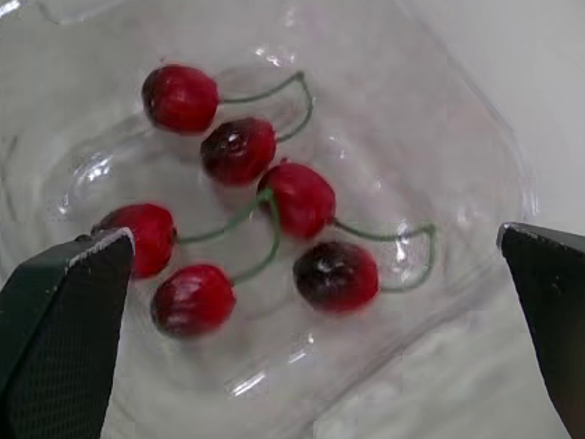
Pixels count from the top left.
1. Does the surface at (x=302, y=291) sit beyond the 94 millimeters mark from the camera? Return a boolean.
true
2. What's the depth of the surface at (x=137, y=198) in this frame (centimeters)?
Close to 21.9 centimeters.
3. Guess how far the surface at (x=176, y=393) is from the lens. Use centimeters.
Roughly 20.2 centimeters.
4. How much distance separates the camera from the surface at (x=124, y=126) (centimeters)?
Close to 22.9 centimeters.
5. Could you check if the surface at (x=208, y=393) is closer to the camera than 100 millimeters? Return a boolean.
false
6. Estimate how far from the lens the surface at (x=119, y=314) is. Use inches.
Depth: 3.7 inches.
